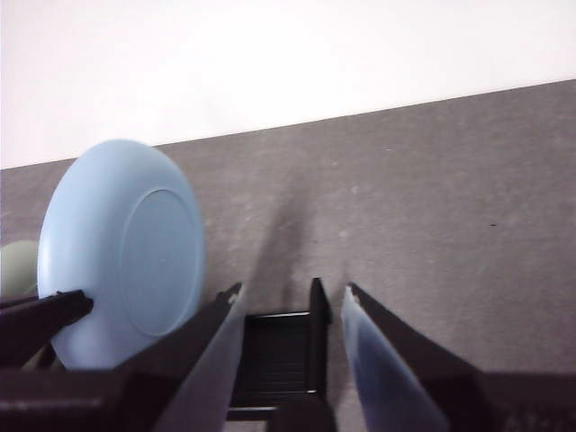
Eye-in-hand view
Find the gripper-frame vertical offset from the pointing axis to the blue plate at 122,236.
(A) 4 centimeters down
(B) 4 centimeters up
A
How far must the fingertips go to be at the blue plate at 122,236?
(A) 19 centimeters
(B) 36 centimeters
A
